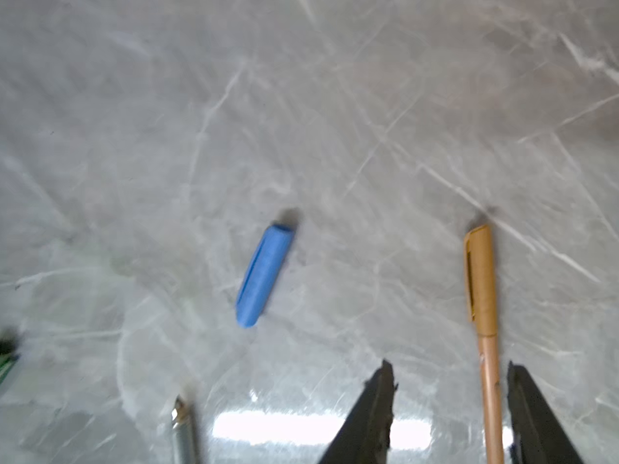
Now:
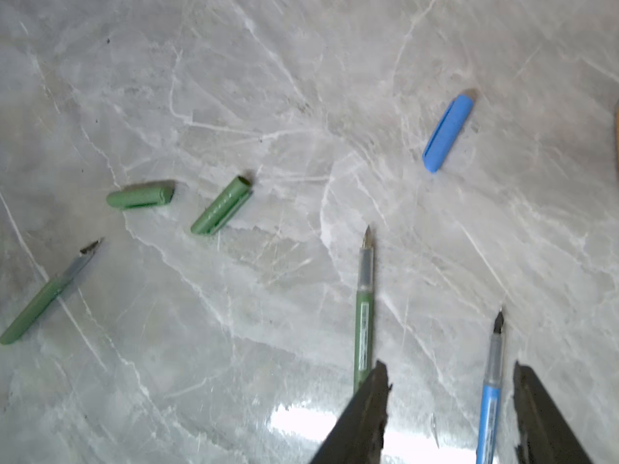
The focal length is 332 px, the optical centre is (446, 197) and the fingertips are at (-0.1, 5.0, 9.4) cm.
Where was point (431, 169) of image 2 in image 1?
[246, 323]
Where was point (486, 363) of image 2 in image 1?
out of view
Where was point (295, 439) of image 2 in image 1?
out of view
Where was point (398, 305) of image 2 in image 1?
out of view
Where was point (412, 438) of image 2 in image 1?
out of view
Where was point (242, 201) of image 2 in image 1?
[5, 372]
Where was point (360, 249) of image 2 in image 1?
[175, 422]
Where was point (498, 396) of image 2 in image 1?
out of view
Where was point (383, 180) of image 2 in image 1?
[193, 331]
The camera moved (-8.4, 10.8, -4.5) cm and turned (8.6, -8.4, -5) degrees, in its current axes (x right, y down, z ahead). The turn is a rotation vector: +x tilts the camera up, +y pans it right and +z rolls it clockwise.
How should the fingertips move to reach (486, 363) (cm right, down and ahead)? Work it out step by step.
In image 1: out of view, so can't triangulate
Depth by eye: about 22.8 cm
Right of the camera: about 2.8 cm
Down from the camera: about 10.6 cm
From the fingertips = (right, down, depth) - fingertips = (2.8, 10.6, 22.8) - (-0.1, 5.0, 9.4) = (2.9, 5.6, 13.4) cm
Is that point where the fingertips would close? no
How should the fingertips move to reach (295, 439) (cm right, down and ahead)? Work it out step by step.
In image 1: out of view, so can't triangulate
Depth by eye: about 24.5 cm
Right of the camera: about -11.1 cm
Down from the camera: about 16.8 cm
From the fingertips = (right, down, depth) - fingertips = (-11.1, 16.8, 24.5) - (-0.1, 5.0, 9.4) = (-11.0, 11.8, 15.1) cm
Is that point where the fingertips would close? no
